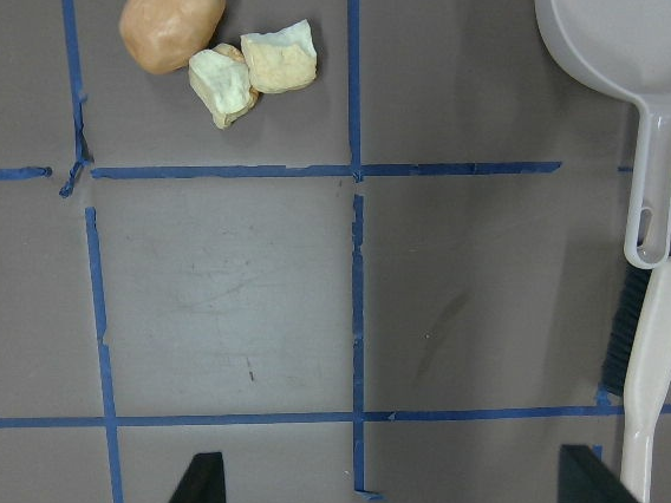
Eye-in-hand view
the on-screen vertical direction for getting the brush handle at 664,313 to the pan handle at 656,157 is up
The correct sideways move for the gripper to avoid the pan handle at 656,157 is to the left.
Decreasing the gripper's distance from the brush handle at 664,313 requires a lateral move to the right.
